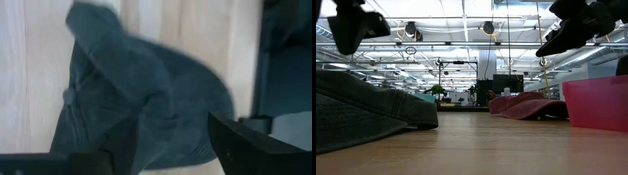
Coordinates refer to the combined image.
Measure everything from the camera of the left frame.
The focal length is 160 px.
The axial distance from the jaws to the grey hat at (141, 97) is 3.0 centimeters.
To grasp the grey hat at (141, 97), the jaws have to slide left.
